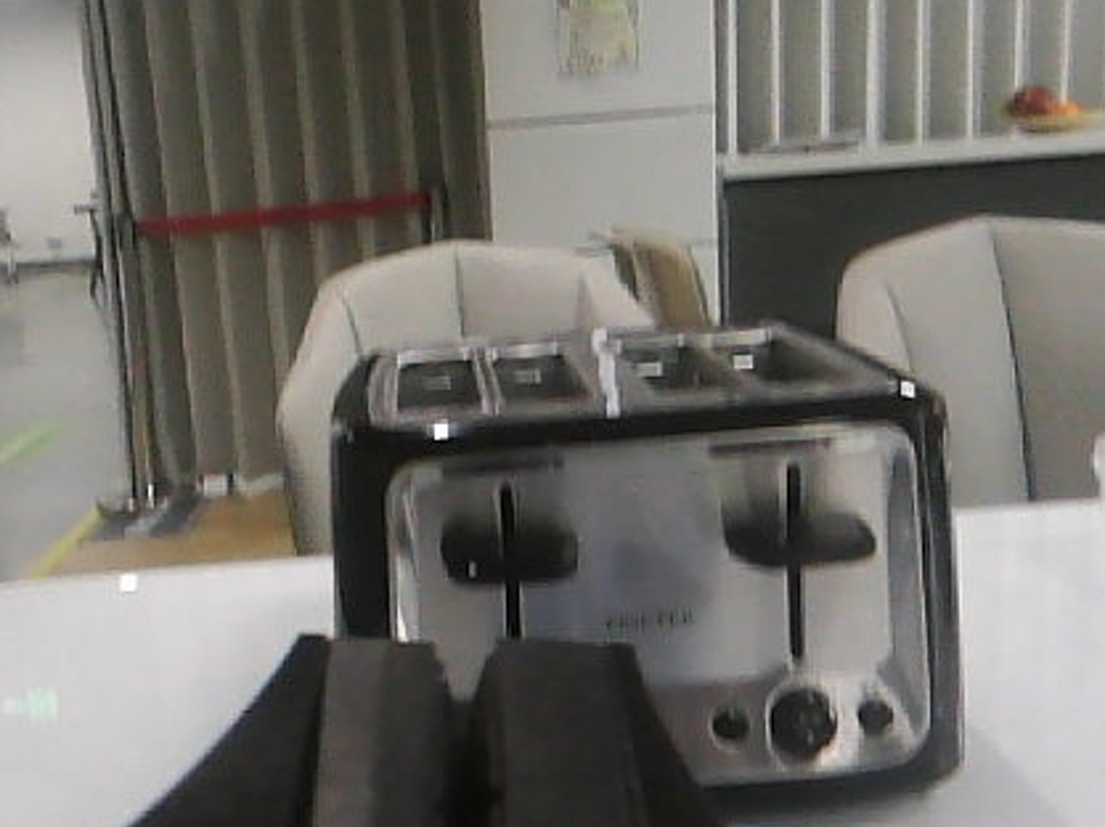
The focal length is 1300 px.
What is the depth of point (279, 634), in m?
0.792
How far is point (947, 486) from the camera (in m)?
0.528
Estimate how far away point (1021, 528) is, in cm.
89.1
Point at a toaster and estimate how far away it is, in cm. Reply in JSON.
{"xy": [719, 502], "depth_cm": 51.8}
